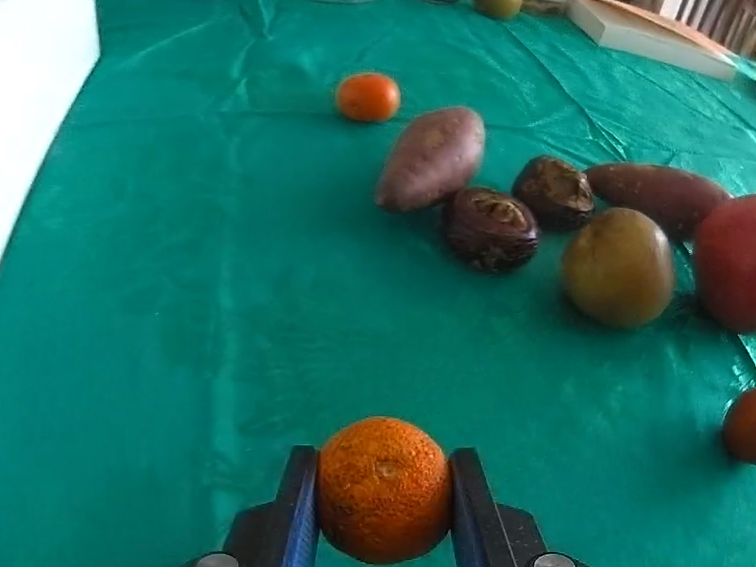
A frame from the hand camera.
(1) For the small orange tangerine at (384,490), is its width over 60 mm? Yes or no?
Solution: No.
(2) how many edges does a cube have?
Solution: a cube has twelve edges.
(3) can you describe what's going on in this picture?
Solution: a gripper is holding a round orange fruit over a surface covered with a shiny green cloth. more produce is spread out toward the right and back, including purplish tubers, dark wrinkled pieces and some round fruits. there's a white area at the left edge and a pale flat object in the top right corner.
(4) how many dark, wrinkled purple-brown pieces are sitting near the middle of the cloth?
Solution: there are two of them, side by side.
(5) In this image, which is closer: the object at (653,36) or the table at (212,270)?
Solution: table
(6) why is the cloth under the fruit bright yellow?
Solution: it isn't yellow, the cloth is green.
